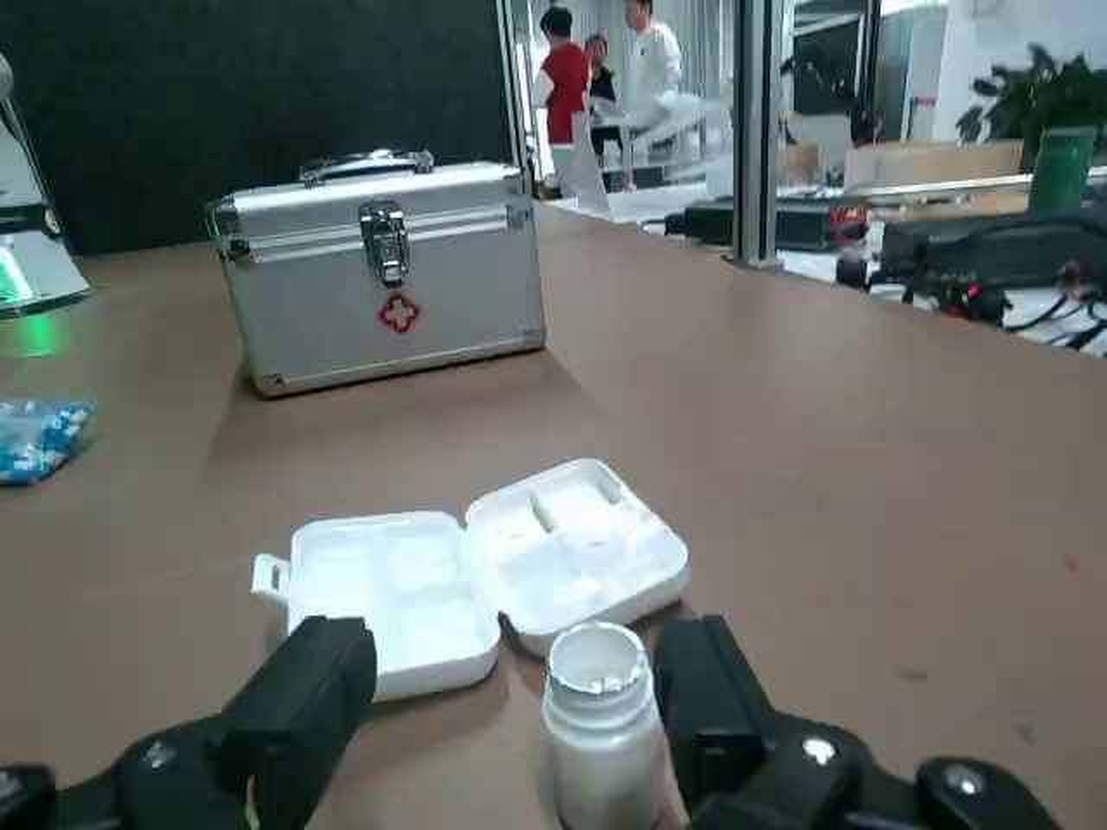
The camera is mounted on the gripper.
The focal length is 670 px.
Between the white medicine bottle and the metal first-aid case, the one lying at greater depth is the metal first-aid case.
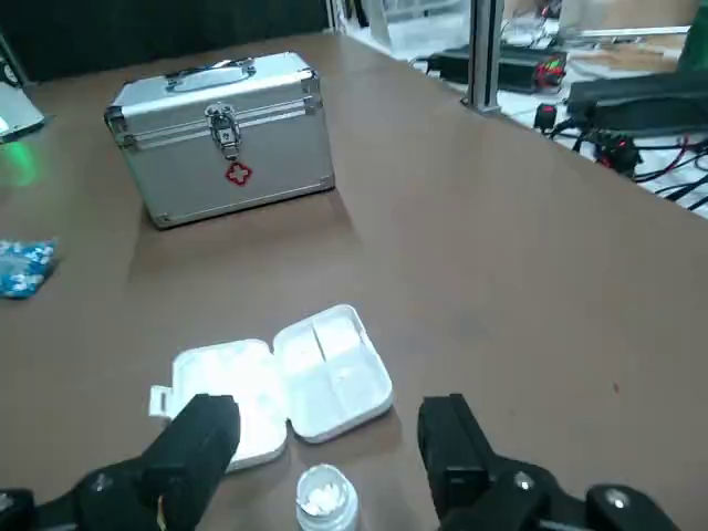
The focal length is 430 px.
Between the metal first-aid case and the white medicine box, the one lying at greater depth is the metal first-aid case.
